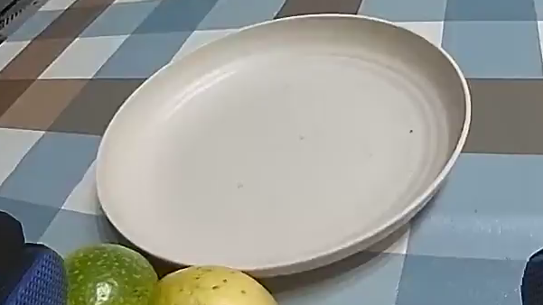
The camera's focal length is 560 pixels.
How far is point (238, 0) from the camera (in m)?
0.50
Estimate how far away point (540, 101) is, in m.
0.30
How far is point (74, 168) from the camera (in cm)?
35.2
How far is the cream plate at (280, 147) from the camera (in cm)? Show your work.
Real size ≈ 20.1 cm
Edges: (98, 192), (469, 100)
Size in pixels = √((469 - 98)² + (192 - 100)²) = 382 px
Distance = focal length · real size / size in pixels = 560 · 20.1 / 382 = 29.5 cm
